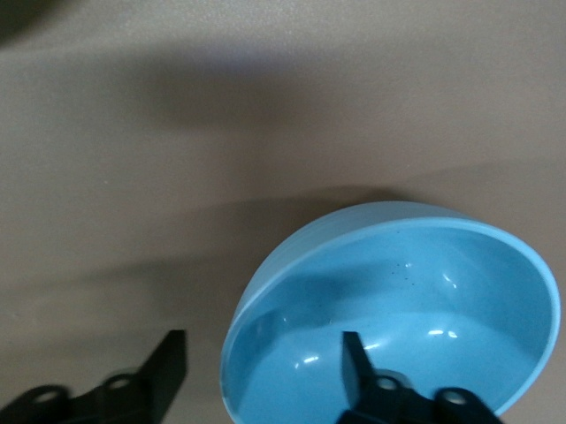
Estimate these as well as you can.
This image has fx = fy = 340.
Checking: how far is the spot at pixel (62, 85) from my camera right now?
It's roughly 130 millimetres from the lens.
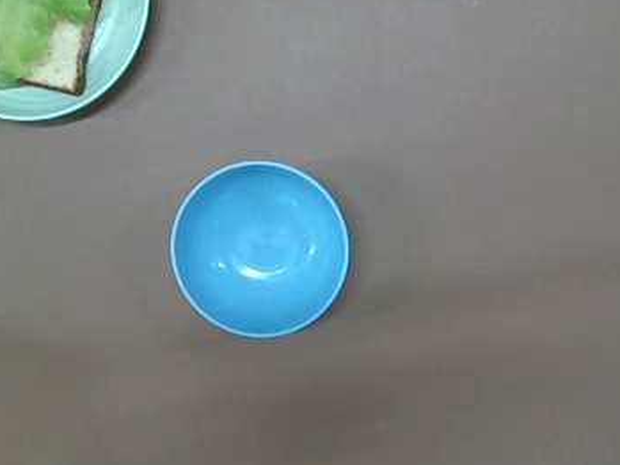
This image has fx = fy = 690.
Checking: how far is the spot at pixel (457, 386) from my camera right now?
It's roughly 585 millimetres from the lens.
